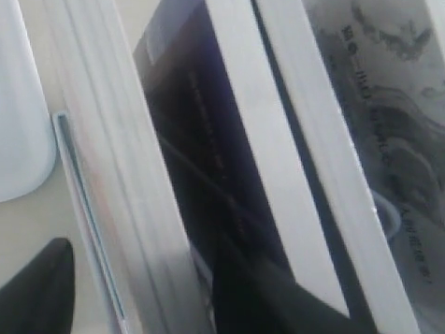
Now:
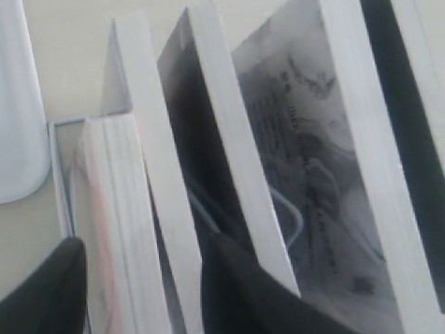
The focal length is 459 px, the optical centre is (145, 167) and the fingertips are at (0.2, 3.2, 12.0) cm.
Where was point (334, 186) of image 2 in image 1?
[430, 174]
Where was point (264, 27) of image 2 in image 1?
out of view
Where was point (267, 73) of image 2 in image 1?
[323, 29]
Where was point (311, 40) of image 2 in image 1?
out of view
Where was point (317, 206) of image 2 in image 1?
[401, 199]
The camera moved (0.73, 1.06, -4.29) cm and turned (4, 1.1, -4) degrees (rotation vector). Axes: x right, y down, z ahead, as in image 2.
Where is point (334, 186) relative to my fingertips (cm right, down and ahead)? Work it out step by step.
Same point in image 1: (430, 174)
Lens distortion: small
Corrected for the turn = (430, 174) rotated by (-4, -1.1, 4) degrees = (417, 225)
Parallax in x = 417 - 334 = 83 px
Pixels from centre = 417 - 145 = 272 px
Depth = (focal length * move right - pixels from centre * move ahead) / parallax = (459 * 0.73 - 272 * (-4.29)) / 83 = (335.07 - (-1166.88)) / 83 = 1501.95 / 83 = 18.1 cm
Right of the camera = (x - centre x) * depth / focal length = (334 - 145) * 18.1 / 459 = 7.5 cm
Down from the camera = (y - centre y) * depth / focal length = (186 - 167) * 18.1 / 459 = 0.7 cm
From the fingertips = (right, down, depth) - fingertips = (7.5, 0.7, 18.1) - (0.2, 3.2, 12.0) = (7.3, -2.5, 6.1) cm
Between the fingers? no
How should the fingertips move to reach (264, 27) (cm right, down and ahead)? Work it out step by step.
Same point in image 1: out of view, so can't triangulate
Depth by eye ≈ 21.8 cm
Right of the camera = (x - centre x) * depth / focal length = (264 - 145) * 21.8 / 459 = 5.7 cm
Down from the camera = (y - centre y) * depth / focal length = (27 - 167) * 21.8 / 459 = -6.6 cm
From the fingertips = (right, down, depth) - fingertips = (5.7, -6.6, 21.8) - (0.2, 3.2, 12.0) = (5.5, -9.8, 9.8) cm
Between the fingers? no
